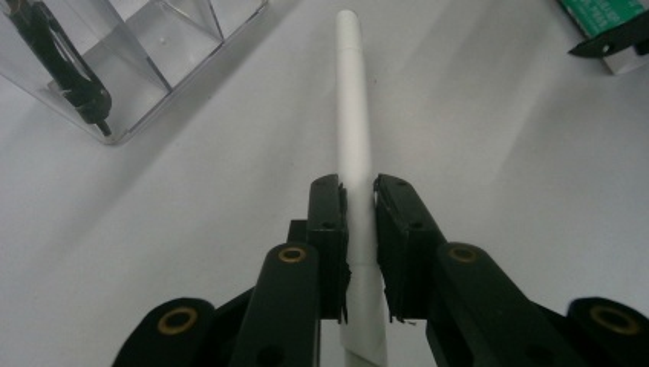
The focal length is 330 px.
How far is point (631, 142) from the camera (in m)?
0.176
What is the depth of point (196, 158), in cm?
17.0
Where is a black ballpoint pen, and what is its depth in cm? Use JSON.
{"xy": [29, 16], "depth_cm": 12.5}
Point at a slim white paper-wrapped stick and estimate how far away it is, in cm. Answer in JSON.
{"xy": [363, 332], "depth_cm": 8.2}
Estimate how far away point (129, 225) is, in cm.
15.8
